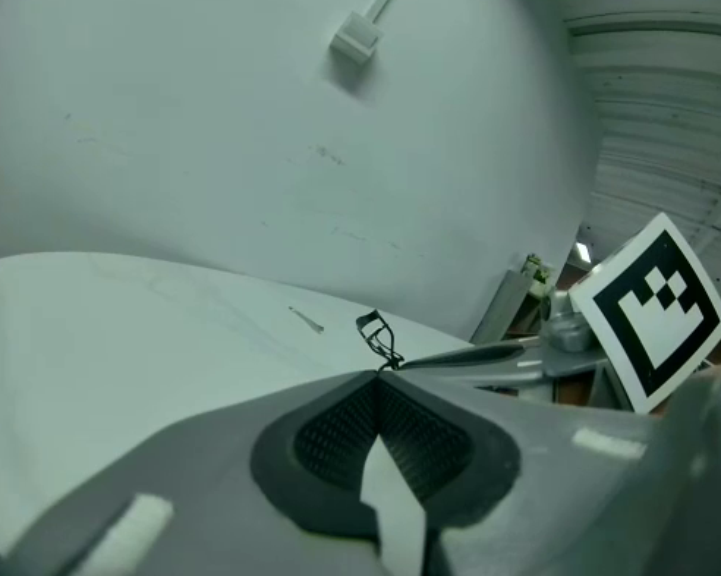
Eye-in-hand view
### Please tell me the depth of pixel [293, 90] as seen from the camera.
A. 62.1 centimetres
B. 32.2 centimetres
B

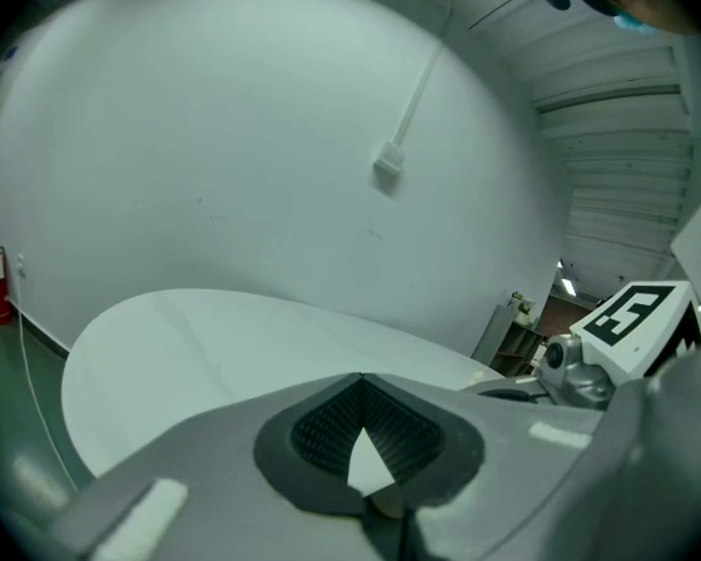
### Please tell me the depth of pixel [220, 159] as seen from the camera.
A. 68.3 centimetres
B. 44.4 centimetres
B

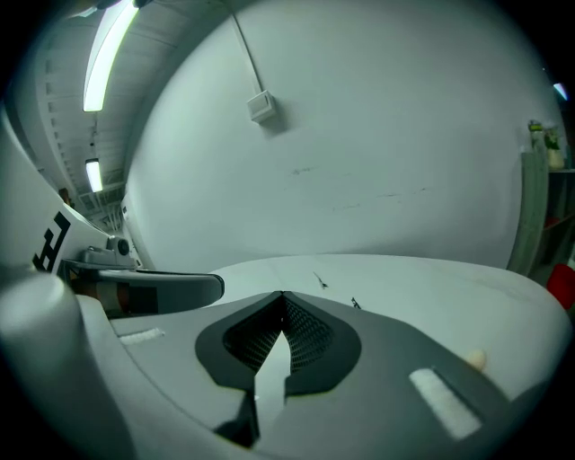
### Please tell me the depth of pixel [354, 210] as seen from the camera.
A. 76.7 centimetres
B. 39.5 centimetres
B

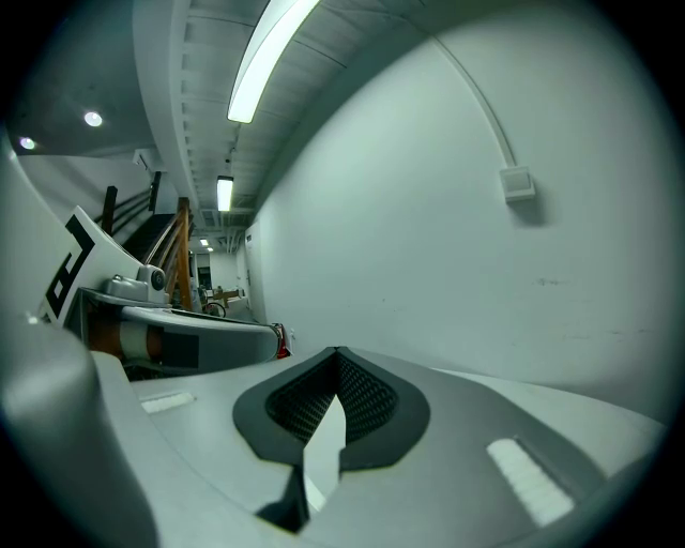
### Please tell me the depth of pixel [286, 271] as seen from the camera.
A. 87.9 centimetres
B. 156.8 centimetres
B

